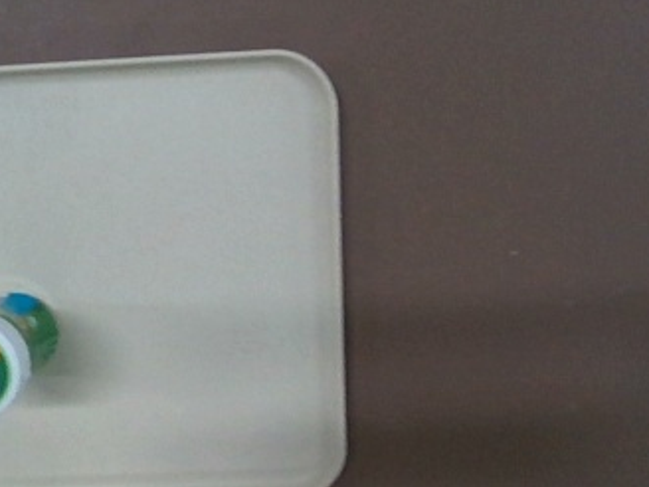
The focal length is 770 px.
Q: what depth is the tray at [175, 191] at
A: 435 mm
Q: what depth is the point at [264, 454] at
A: 458 mm
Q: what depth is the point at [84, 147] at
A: 428 mm
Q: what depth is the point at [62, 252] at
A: 433 mm
